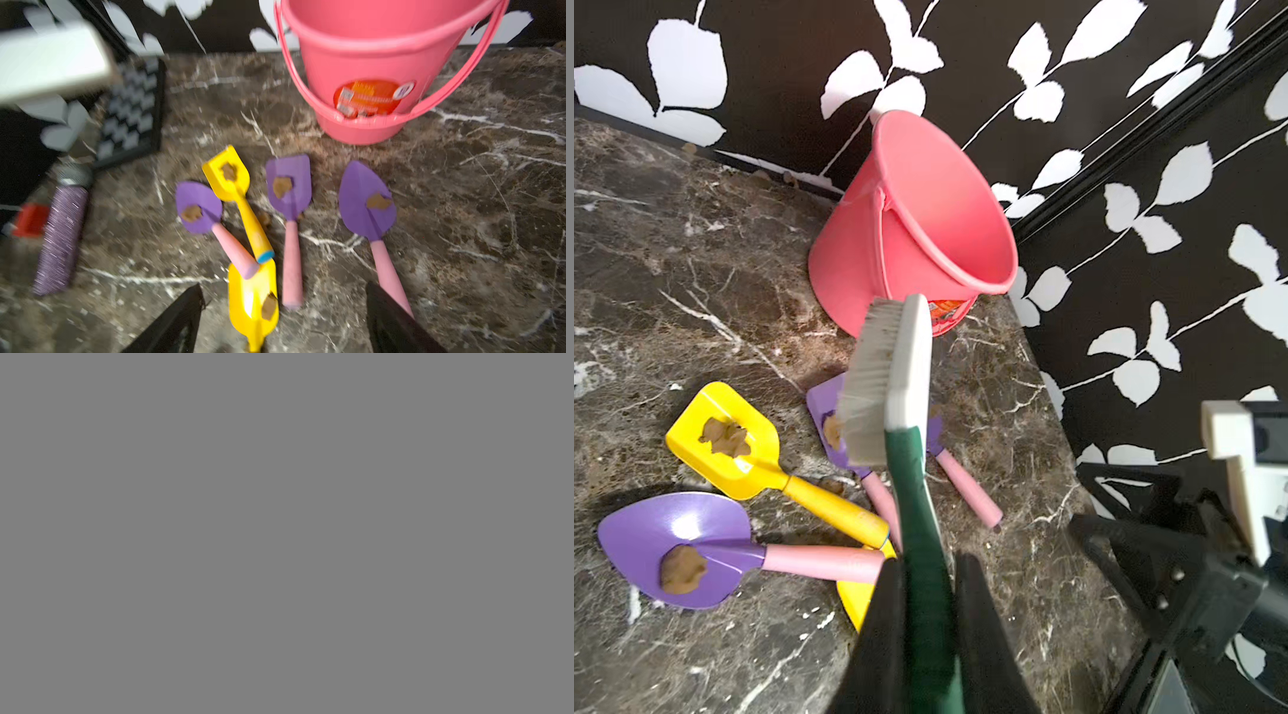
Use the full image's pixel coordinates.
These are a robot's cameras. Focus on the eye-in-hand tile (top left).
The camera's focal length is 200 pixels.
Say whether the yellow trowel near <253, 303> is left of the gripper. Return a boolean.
true

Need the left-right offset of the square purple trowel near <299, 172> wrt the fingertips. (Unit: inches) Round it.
1 to the right

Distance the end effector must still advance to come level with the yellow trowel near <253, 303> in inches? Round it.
4

